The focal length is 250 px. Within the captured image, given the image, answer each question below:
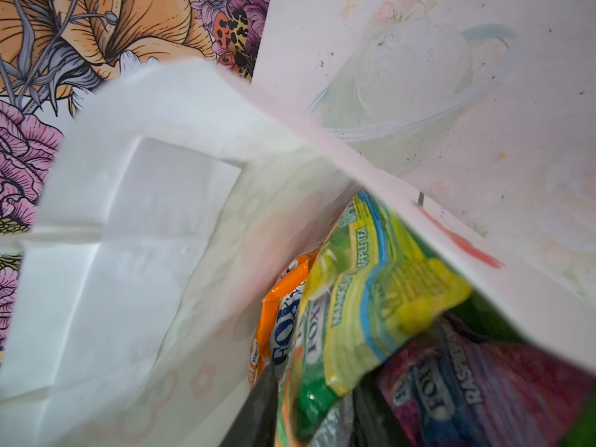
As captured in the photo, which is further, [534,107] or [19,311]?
[534,107]

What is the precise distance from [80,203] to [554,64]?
1.180ft

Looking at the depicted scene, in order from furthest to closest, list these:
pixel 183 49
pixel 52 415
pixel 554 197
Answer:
pixel 183 49
pixel 554 197
pixel 52 415

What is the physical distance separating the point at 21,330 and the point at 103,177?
0.05 m

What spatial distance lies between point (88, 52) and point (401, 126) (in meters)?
0.45

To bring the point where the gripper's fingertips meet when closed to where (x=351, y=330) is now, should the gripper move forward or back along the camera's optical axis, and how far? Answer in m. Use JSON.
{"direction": "back", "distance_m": 0.017}

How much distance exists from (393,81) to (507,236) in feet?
0.73

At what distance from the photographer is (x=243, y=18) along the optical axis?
0.54m

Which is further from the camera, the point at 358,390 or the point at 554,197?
the point at 554,197

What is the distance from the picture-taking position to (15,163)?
36.2cm

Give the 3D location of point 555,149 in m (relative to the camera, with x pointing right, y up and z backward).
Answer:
(0.233, 0.062, -0.216)

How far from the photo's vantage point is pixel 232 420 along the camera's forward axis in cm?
15.9

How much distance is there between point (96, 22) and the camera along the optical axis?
0.39m

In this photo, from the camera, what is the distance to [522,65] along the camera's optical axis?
241mm

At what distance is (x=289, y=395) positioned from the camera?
0.08 meters

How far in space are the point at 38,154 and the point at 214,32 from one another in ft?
1.12

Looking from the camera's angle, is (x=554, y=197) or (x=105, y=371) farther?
(x=554, y=197)

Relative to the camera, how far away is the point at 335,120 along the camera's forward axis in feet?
1.25

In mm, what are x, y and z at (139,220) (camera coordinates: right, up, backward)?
(-51, 1, -86)

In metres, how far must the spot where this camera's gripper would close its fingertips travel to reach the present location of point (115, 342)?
0.08

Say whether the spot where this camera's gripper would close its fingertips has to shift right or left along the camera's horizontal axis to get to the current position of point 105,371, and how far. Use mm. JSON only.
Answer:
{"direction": "left", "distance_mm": 83}

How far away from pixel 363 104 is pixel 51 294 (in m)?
0.36

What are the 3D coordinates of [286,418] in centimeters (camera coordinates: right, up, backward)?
(-0.3, -5.7, -7.6)

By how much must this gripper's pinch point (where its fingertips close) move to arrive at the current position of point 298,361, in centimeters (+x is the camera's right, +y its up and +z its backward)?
(-0.5, 1.2, 0.9)

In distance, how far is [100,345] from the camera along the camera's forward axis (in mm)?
99

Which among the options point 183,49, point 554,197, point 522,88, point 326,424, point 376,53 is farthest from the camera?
point 183,49

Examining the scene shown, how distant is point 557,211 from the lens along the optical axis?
209 mm
